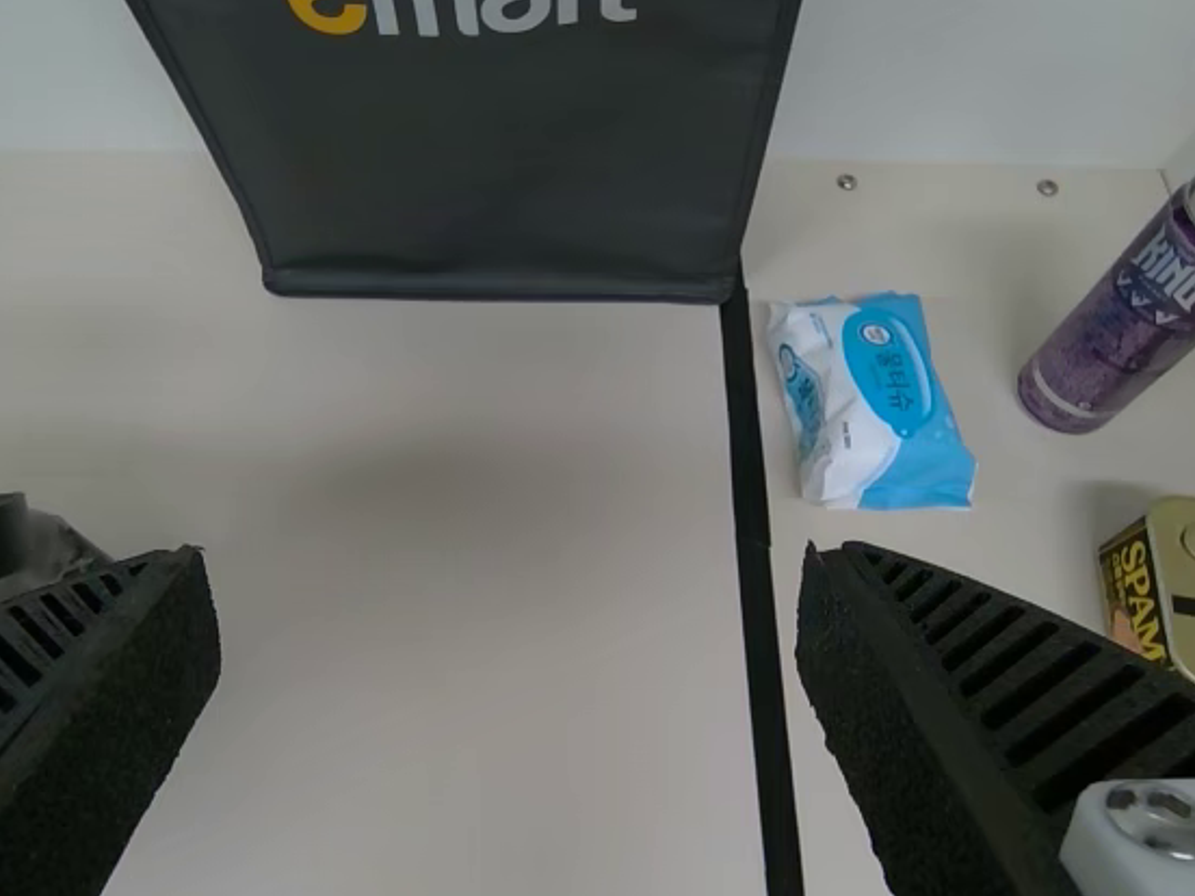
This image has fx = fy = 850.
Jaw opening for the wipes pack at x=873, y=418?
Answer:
Roughly 8.2 cm.
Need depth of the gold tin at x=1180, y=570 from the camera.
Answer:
Roughly 41.9 cm.
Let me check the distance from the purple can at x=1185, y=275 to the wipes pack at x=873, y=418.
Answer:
Roughly 14.9 cm.
